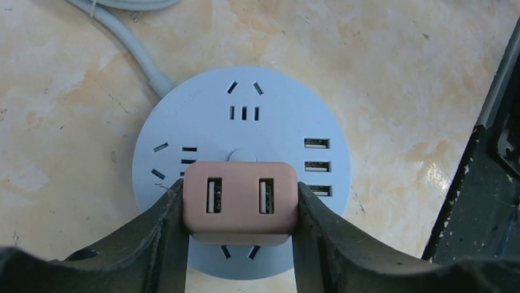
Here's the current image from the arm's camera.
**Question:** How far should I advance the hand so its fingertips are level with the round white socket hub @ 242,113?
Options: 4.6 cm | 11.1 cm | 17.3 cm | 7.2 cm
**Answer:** 4.6 cm

